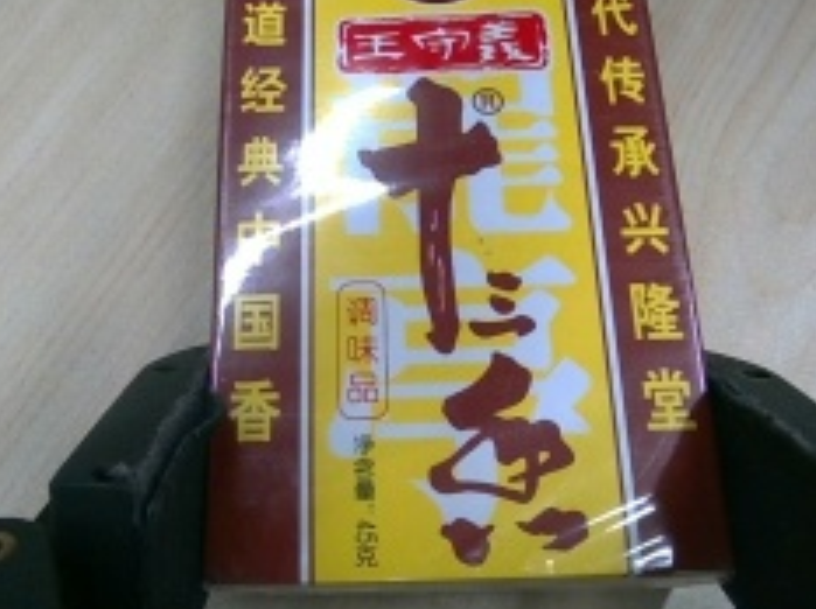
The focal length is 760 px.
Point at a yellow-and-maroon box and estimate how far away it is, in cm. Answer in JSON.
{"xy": [464, 439], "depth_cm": 7.8}
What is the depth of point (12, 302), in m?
0.118
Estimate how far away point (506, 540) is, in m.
0.075
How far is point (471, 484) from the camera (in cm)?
7.6
